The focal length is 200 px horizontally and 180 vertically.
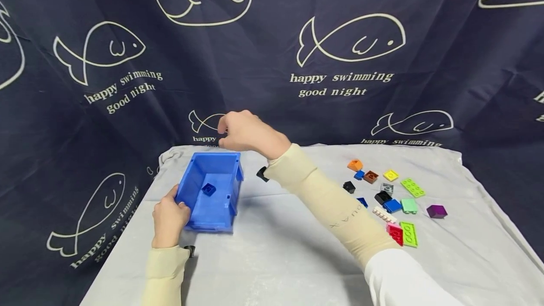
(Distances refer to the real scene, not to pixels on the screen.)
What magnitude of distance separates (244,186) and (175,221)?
0.263 m

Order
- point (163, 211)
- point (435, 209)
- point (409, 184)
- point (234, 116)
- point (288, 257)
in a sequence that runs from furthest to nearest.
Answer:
point (409, 184), point (435, 209), point (288, 257), point (163, 211), point (234, 116)

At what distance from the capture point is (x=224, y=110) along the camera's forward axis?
63.8 centimetres

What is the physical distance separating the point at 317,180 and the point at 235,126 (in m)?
0.169

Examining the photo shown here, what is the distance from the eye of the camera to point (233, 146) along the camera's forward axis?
13.67 inches

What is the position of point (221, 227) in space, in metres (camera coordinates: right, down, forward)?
(-0.130, 0.214, 0.521)

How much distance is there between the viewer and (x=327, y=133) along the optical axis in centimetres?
74.6

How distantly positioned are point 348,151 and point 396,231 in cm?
29.5

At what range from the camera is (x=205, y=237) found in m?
0.549

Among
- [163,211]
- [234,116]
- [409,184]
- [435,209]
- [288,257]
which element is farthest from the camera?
[409,184]

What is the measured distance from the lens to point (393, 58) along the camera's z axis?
485 mm

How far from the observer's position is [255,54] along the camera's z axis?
1.597 ft

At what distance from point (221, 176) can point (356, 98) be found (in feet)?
1.617

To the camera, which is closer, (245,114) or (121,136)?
(245,114)

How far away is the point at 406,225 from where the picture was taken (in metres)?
0.545

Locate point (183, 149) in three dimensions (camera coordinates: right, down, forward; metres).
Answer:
(-0.356, -0.015, 0.801)

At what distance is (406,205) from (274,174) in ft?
1.521

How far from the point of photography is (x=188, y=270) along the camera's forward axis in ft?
1.622

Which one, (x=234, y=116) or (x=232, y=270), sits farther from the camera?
(x=232, y=270)

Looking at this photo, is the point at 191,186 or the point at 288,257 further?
the point at 191,186

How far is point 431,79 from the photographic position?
53.3 cm

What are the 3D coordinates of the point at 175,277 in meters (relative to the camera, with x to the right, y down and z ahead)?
(-0.194, 0.280, 0.404)

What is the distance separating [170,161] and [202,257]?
1.350 feet
